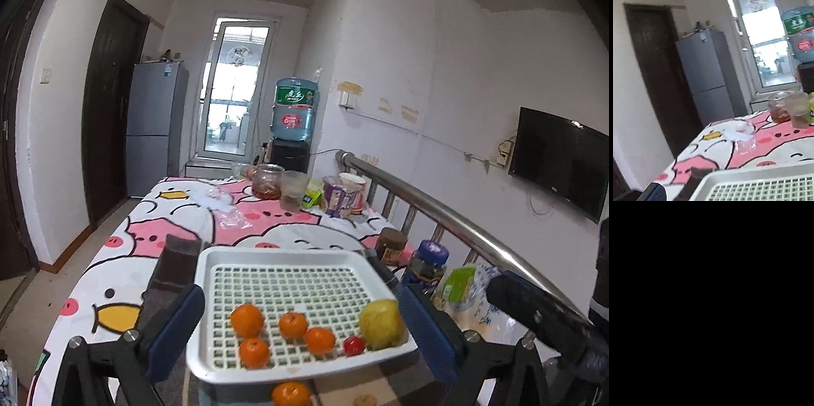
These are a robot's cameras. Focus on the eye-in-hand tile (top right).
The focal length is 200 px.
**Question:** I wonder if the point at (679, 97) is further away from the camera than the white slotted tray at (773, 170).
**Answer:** Yes.

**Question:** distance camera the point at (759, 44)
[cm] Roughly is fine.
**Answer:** About 301 cm.

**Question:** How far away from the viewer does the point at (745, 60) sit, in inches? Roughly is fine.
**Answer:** About 119 in.

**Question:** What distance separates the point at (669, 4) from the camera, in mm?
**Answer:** About 2662 mm.

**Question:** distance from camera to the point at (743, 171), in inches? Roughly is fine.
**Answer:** About 17 in.

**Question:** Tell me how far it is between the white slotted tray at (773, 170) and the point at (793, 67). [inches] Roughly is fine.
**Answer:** About 108 in.

